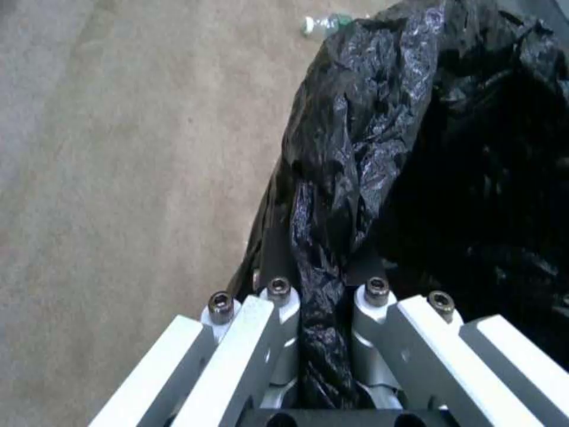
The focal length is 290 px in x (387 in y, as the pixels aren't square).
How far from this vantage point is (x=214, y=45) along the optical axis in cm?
67.3

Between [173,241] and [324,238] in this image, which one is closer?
[324,238]

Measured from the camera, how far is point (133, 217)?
460 millimetres

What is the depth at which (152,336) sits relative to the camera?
408mm

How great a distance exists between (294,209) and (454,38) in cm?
10.4

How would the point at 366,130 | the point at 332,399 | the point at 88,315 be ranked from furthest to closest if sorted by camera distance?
the point at 88,315
the point at 366,130
the point at 332,399

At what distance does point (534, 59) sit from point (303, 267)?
0.140 metres

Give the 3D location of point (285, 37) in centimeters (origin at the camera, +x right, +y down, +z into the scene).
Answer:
(0.1, -37.1, 79.3)

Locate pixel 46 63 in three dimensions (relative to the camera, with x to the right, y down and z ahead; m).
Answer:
(-0.409, -0.198, 0.493)

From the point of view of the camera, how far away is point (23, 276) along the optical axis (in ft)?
1.240

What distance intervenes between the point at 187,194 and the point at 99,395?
0.256 meters

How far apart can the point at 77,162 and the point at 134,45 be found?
233mm

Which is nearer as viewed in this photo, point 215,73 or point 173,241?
point 173,241

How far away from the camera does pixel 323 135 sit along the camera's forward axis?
4.29 inches

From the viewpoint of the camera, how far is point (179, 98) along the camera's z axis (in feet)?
1.906

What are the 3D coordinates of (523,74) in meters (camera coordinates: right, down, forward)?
(0.119, -0.053, 0.142)

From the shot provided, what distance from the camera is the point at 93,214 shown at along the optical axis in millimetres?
441

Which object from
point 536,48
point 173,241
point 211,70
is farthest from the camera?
point 211,70

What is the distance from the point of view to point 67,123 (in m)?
0.475

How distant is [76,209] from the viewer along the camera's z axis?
0.434 meters

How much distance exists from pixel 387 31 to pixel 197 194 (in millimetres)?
438

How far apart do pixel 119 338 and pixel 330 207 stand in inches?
15.76

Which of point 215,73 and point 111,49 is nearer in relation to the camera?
point 111,49
